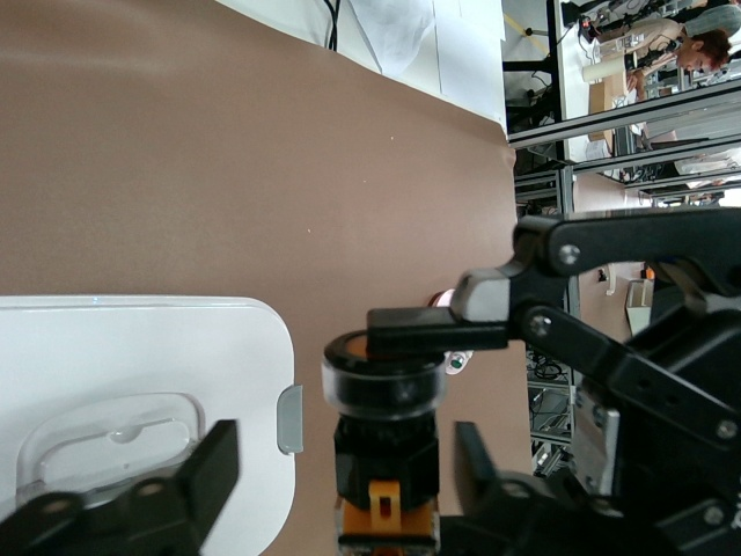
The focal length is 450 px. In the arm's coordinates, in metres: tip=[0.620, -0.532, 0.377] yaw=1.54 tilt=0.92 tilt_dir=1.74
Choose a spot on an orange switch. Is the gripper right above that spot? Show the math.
Orange switch: at (387, 468)
Where the gripper would land: (346, 452)
Gap right in the image ≈ -0.005 m (as if seen from straight overhead; perspective puts the point's pixel right of the landing spot)
Gap up in the image ≈ 0.001 m
Image right, in the arm's axes = (cos(yaw), sin(yaw)) = (cos(1.54), sin(1.54)) = (0.031, 1.000)
Image up, in the arm's axes = (-sin(yaw), cos(yaw)) = (-1.000, 0.031)
Move = gap right · image right + gap up · image up = -0.005 · (0.031, 1.000) + 0.001 · (-1.000, 0.031) = (-0.001, -0.005) m
Target = tip + move = (0.620, -0.532) + (-0.001, -0.005) = (0.619, -0.537) m
Length of the move = √((-0.001)² + (-0.005)²) = 0.005 m
Lined up (within 0.02 m)? 0.005 < 0.02, so yes
